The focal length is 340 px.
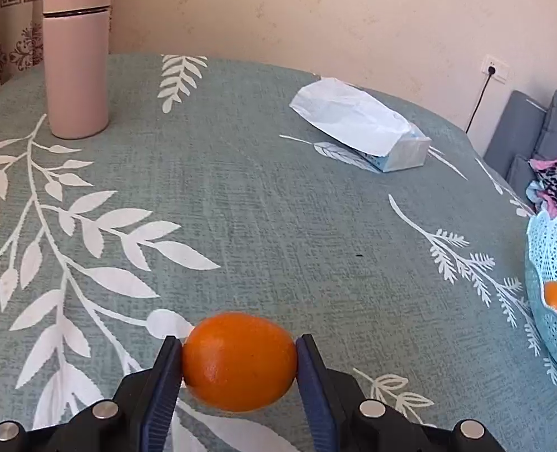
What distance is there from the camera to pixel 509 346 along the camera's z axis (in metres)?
0.216

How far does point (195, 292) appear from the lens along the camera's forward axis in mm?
188

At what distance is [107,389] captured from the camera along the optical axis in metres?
0.130

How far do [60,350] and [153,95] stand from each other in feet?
1.085

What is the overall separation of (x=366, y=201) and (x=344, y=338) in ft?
0.500

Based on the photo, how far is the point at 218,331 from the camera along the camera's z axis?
0.353 ft

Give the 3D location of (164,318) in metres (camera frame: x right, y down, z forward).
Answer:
(-0.060, 0.049, 0.169)

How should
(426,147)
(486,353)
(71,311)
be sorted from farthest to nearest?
1. (426,147)
2. (486,353)
3. (71,311)

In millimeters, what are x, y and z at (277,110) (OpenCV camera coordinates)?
(2, -146, 416)

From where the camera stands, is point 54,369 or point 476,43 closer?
point 54,369

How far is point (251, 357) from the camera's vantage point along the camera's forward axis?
0.103m

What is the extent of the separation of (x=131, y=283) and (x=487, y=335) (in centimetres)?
25.4

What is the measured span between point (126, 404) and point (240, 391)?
1.59 inches

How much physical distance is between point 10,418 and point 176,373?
0.095m

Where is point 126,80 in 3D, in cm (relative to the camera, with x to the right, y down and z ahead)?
(-19.3, -19.7, 39.0)

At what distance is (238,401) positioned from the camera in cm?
10.2

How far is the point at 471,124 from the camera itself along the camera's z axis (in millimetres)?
1382

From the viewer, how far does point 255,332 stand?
109 millimetres

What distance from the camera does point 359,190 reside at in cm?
31.6

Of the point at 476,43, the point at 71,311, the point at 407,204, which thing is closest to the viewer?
the point at 71,311

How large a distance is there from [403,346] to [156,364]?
160 mm

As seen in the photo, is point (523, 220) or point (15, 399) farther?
point (523, 220)

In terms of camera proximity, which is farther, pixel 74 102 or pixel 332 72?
pixel 332 72
